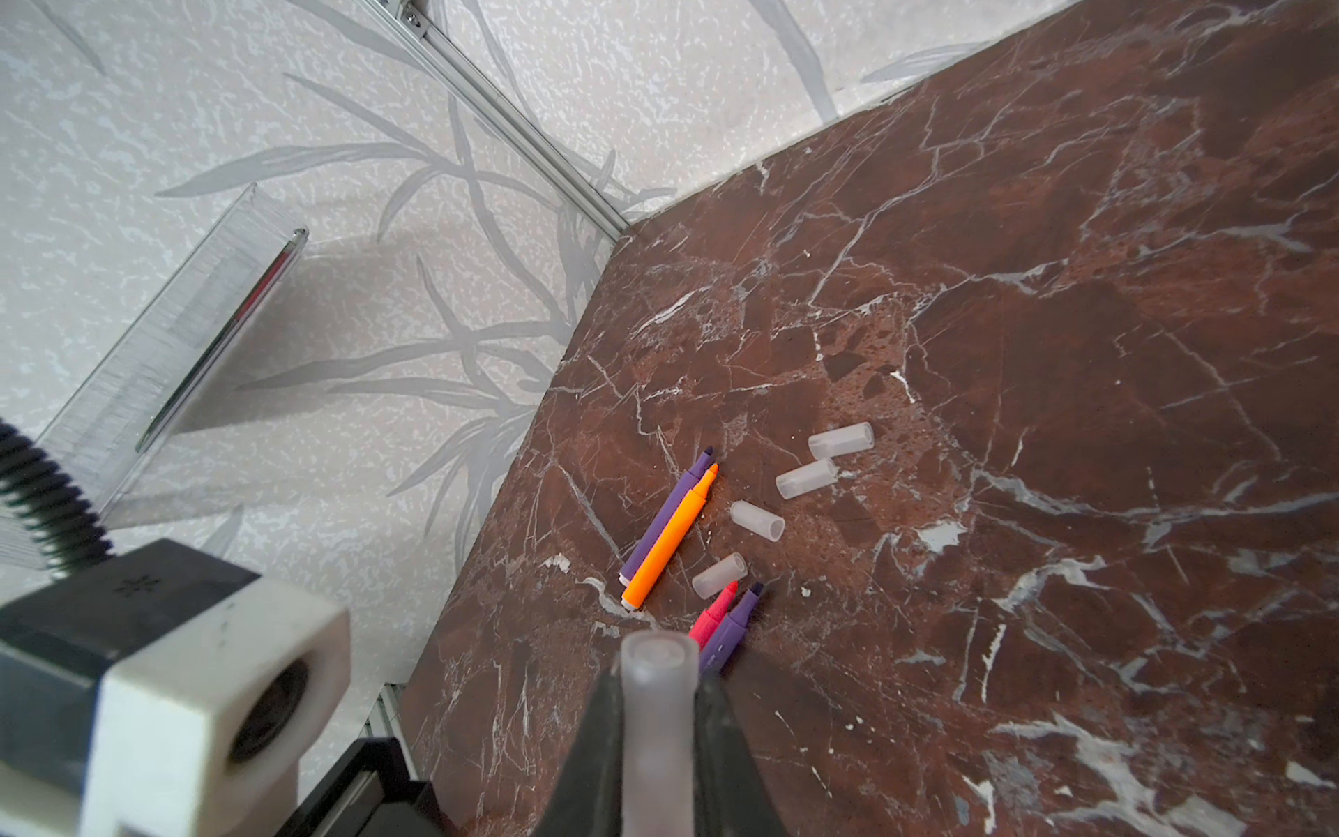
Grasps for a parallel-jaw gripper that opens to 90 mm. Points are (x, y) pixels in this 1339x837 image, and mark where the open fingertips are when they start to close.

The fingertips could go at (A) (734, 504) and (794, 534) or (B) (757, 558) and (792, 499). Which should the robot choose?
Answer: A

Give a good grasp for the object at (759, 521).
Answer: [[752, 544], [771, 499]]

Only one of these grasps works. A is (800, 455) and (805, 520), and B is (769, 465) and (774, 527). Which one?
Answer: A

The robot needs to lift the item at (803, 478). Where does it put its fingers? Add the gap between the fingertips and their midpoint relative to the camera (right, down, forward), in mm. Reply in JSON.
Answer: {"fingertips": [[822, 427], [835, 502]], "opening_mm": 52, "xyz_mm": [112, 24, 301]}

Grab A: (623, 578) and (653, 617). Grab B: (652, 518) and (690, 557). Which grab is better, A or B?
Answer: B

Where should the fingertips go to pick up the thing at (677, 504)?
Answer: [[646, 525], [683, 571]]

